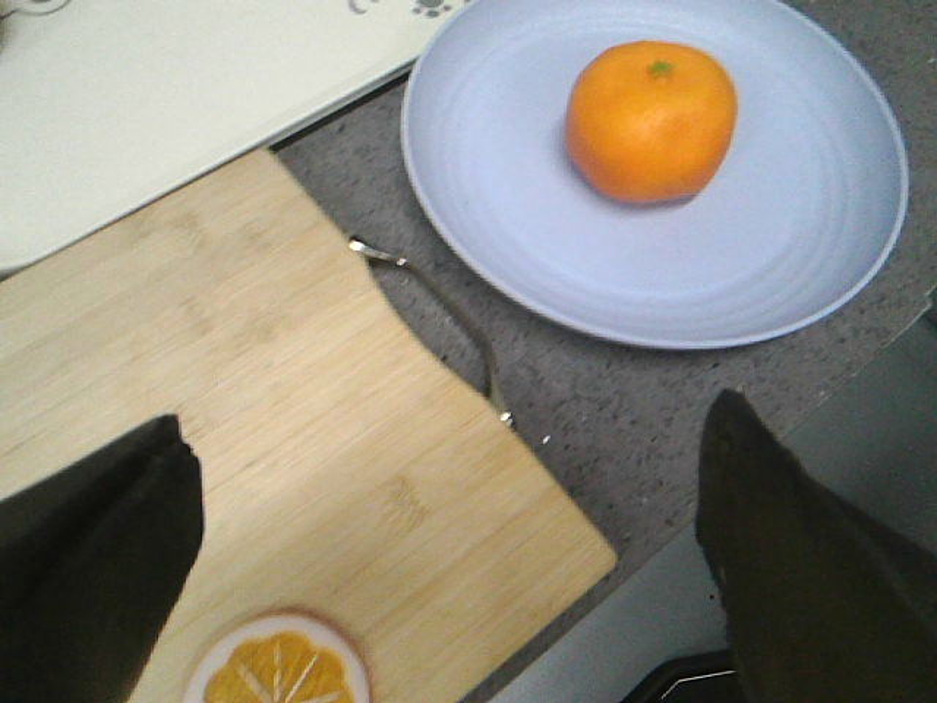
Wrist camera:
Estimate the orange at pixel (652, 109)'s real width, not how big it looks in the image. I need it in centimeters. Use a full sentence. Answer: The width across the orange at pixel (652, 109) works out to 7.0 cm.
